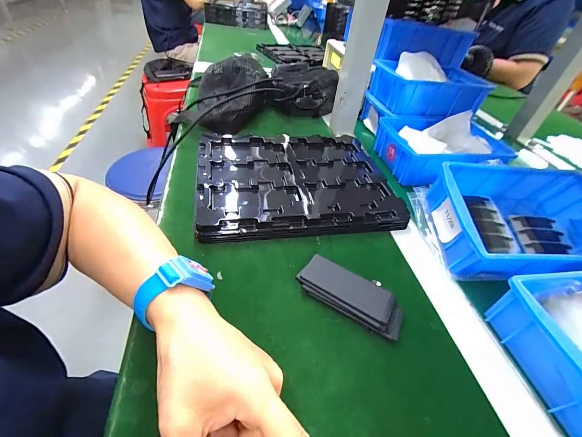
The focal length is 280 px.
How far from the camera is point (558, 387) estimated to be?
229mm

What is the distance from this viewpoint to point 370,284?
0.291m

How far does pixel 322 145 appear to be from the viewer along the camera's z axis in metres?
0.496

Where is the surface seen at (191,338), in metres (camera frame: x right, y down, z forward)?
(-0.066, 0.079, 0.184)

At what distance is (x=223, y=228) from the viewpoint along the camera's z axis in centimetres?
32.0

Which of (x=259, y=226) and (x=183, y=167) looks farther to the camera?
(x=183, y=167)

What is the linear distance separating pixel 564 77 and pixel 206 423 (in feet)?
2.765

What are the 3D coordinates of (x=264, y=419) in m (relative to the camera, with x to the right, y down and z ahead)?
(-0.014, 0.109, 0.150)

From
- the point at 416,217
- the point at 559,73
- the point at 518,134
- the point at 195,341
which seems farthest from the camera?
the point at 518,134

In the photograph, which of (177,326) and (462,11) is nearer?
(177,326)

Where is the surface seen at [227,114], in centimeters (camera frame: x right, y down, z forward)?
(-11.5, -18.7, 49.9)

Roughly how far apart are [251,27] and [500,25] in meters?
0.995

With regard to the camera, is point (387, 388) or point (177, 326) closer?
point (177, 326)

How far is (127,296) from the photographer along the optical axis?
24.1cm

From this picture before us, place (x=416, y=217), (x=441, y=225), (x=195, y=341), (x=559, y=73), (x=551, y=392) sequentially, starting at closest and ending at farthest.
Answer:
(x=195, y=341), (x=551, y=392), (x=441, y=225), (x=416, y=217), (x=559, y=73)

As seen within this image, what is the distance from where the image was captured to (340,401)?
0.225 metres

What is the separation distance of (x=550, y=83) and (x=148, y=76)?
1587mm

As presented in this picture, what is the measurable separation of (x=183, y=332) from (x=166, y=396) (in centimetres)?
3.7

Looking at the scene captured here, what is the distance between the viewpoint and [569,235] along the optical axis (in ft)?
1.216

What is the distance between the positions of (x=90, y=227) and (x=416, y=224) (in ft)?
1.288

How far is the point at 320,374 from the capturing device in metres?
0.237

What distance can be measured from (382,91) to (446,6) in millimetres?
237

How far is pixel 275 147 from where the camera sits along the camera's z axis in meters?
0.467
